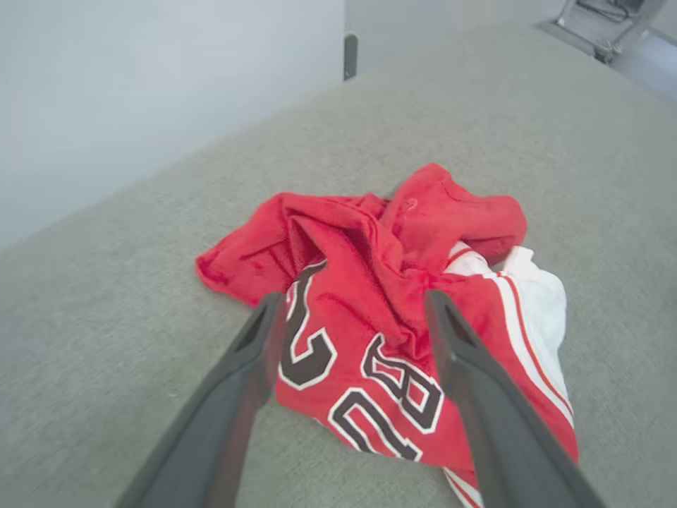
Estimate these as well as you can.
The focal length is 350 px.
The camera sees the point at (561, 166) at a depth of 37.4cm.
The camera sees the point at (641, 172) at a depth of 38.4cm.
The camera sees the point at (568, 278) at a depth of 29.3cm.
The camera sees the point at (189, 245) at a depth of 30.2cm.
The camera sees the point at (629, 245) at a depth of 32.0cm.
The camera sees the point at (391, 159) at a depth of 36.6cm.
